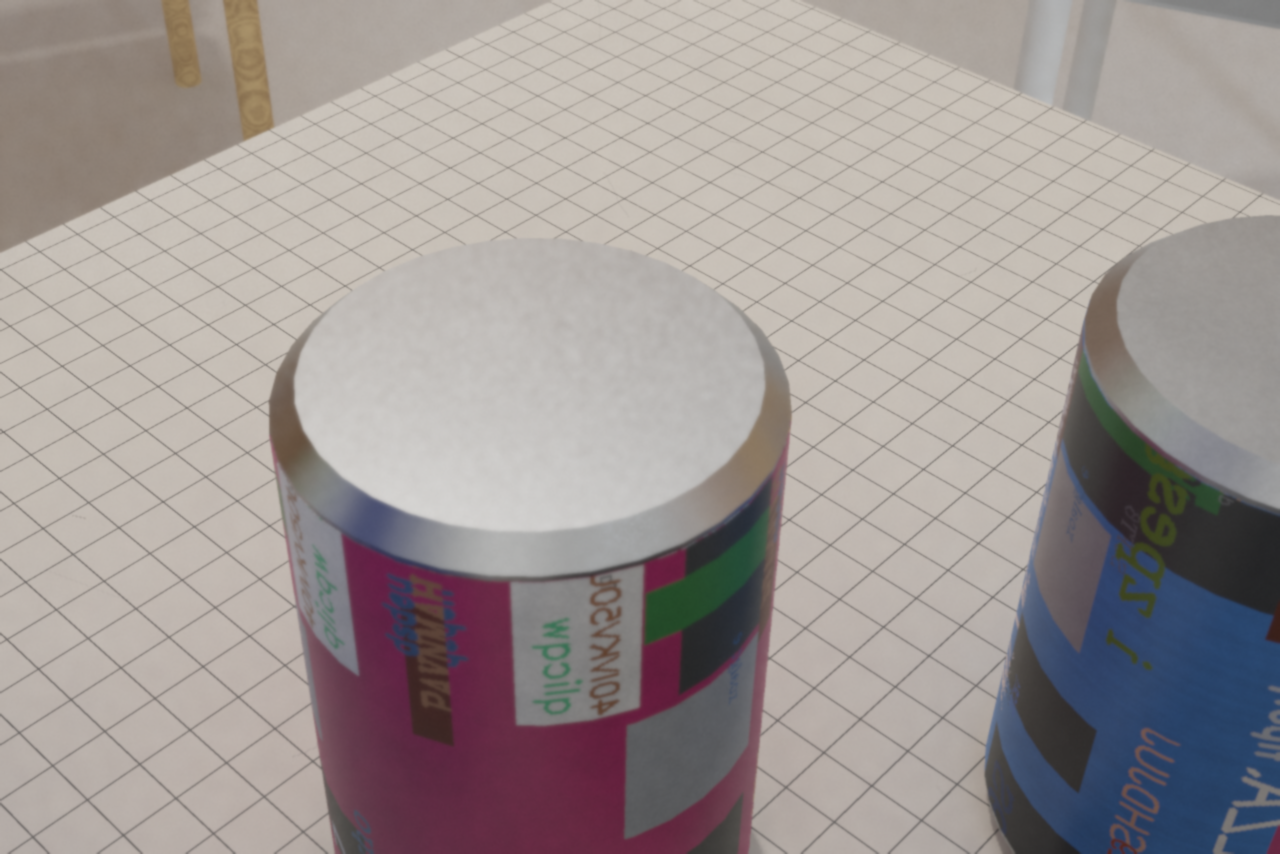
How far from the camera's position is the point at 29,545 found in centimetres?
37.1

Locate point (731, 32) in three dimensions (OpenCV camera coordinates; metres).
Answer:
(0.029, -0.126, 0.555)

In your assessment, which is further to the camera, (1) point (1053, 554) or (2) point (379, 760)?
(1) point (1053, 554)

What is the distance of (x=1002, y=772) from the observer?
310mm

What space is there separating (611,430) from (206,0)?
75.99 inches

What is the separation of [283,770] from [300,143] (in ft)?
0.747

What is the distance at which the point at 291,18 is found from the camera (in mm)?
1999

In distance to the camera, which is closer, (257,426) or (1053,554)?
(1053,554)

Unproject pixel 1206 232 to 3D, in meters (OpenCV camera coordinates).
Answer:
(0.090, -0.031, 0.274)

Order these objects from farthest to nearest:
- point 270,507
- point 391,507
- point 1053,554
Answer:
point 270,507 → point 1053,554 → point 391,507

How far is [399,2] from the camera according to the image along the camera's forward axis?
2.035 meters

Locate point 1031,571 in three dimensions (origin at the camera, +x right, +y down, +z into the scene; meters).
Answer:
(0.065, 0.024, 0.289)

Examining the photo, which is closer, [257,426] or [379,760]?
[379,760]

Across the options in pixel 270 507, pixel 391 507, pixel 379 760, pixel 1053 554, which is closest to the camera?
pixel 391 507

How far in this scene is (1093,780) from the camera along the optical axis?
28.1cm

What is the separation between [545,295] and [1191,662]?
0.109 meters

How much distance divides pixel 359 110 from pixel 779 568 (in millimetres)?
220

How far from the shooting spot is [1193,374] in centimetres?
24.6

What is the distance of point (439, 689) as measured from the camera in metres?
0.235

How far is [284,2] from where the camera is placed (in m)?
2.029

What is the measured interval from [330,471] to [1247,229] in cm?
15.0

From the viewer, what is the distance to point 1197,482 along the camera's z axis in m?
0.237

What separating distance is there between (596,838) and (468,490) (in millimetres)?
63
